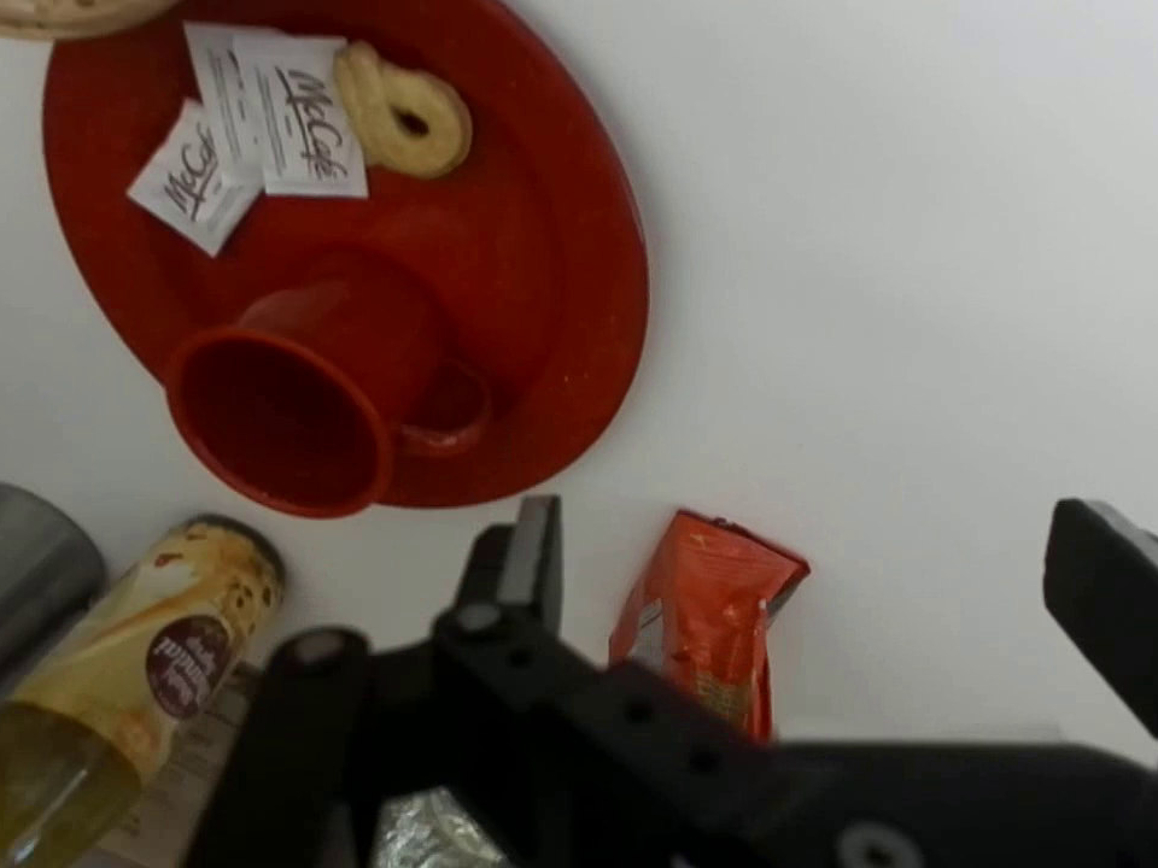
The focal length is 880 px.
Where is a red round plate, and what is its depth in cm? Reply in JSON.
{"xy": [516, 236], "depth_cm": 38.0}
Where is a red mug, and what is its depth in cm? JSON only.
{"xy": [328, 353], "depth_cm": 33.2}
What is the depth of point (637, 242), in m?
0.35
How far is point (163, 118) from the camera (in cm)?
38.2
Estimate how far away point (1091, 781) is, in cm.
9.1
